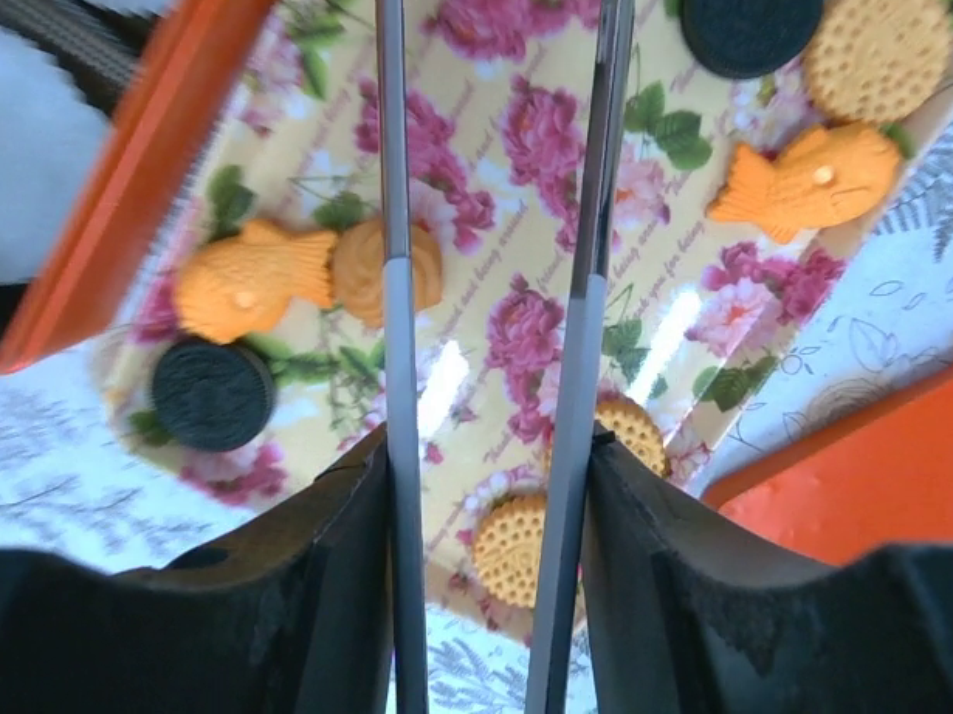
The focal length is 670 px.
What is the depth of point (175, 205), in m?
0.246
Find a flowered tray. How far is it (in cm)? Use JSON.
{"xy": [719, 291], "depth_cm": 25.6}
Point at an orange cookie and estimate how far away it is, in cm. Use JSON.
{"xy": [360, 253], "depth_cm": 24.0}
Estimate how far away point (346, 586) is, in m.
0.083
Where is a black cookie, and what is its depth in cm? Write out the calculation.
Position in the image: (752, 10)
Endpoints: (681, 24), (817, 24)
Apparent size = 817 − 681 = 136 px
Real size ≈ 4.5 cm
Distance = focal length × real size ÷ apparent size = 670 × 4.5 ÷ 136 = 22.2 cm
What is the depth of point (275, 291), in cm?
24.0
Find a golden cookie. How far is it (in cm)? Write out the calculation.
Position in the image: (879, 47)
Endpoints: (808, 50), (949, 50)
Apparent size = 949 − 808 = 141 px
Real size ≈ 4.7 cm
Distance = focal length × real size ÷ apparent size = 670 × 4.7 ÷ 141 = 22.3 cm
